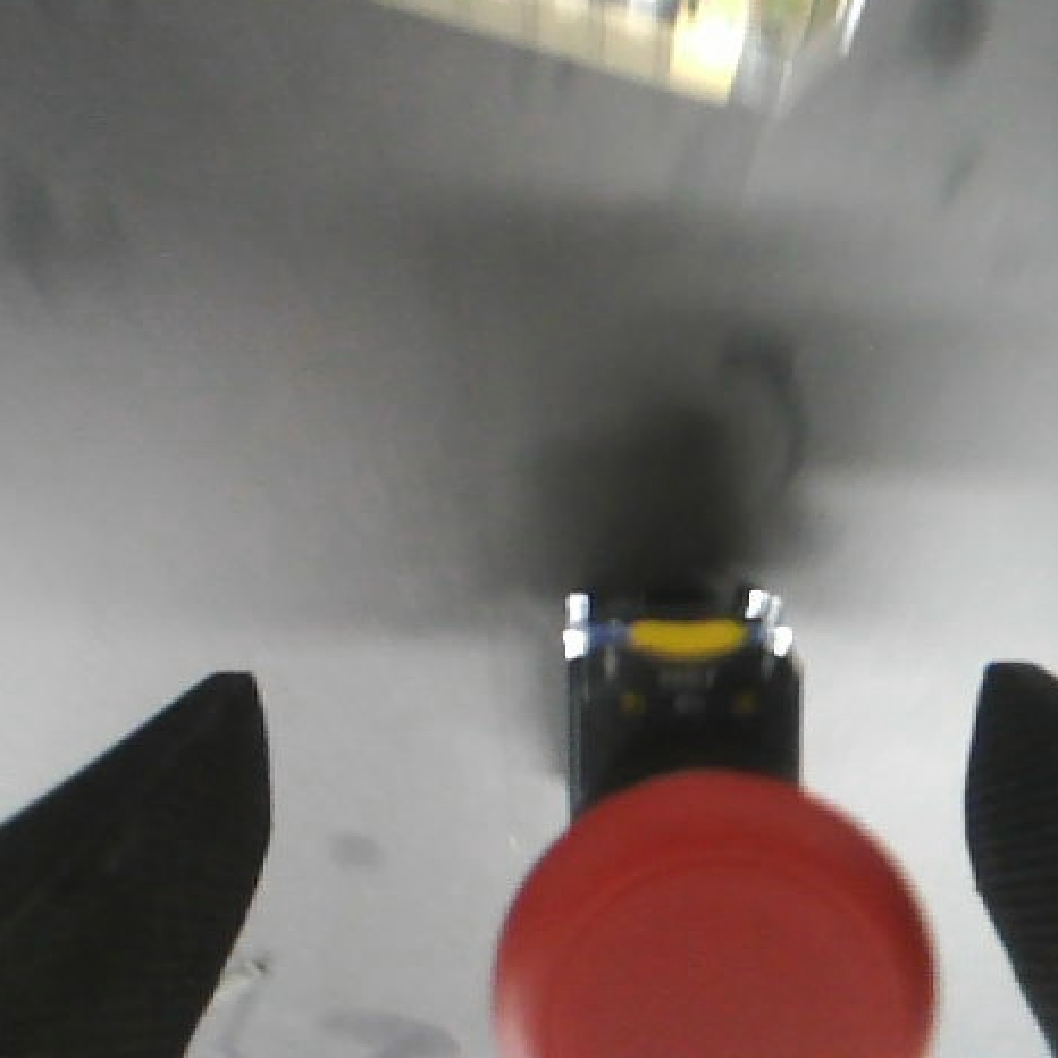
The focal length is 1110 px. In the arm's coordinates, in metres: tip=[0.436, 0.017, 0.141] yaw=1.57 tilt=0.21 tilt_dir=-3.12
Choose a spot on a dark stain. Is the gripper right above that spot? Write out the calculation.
Dark stain: pixel (952, 7)
Where the gripper would land: (623, 745)
Error right in the picture ≈ 0.045 m
Error up in the picture ≈ 0.087 m
Picture right, in the arm's axes = (cos(yaw), sin(yaw)) = (cos(1.57), sin(1.57)) = (0.001, 1.000)
Picture up, in the arm's axes = (-sin(yaw), cos(yaw)) = (-1.000, 0.001)
Move = error right · picture right + error up · picture up = 0.045 · (0.001, 1.000) + 0.087 · (-1.000, 0.001) = (-0.087, 0.045) m
New position = tip + move = (0.436, 0.017) + (-0.087, 0.045) = (0.349, 0.062) m
Distance to move = √((-0.087)² + 0.045²) = 0.098 m
Lined up (within 0.02 m)? 0.098 ≥ 0.02, so no
